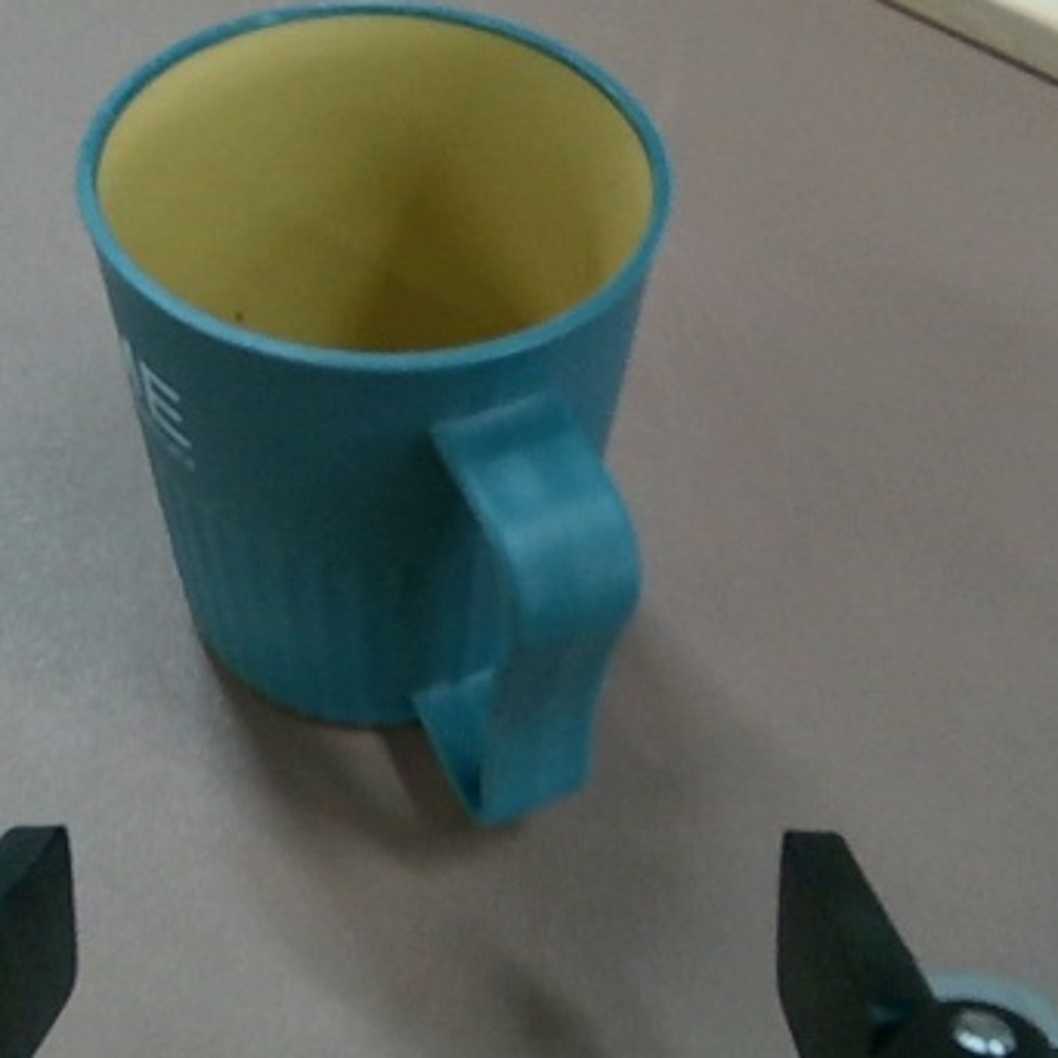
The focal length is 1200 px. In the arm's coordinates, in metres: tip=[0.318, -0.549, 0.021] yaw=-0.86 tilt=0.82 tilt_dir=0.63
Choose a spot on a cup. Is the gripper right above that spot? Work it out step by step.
Cup: at (372, 375)
Spot straight below the gripper: (421, 974)
Offset right in the picture ≈ -0.009 m
Offset up in the picture ≈ 0.037 m
Picture right, in the arm's axes = (cos(yaw), sin(yaw)) = (cos(-0.86), sin(-0.86)) = (0.652, -0.758)
Picture up, in the arm's axes = (-sin(yaw), cos(yaw)) = (0.758, 0.652)
Move = offset right * picture right + offset up * picture up = -0.009 * (0.652, -0.758) + 0.037 * (0.758, 0.652) = (0.022, 0.031) m
New position = tip + move = (0.318, -0.549) + (0.022, 0.031) = (0.340, -0.518) m
Distance to move = sqrt(0.022^2 + 0.031^2) = 0.038 m
Lined up (within 0.02 m)? 0.038 >= 0.02, so no
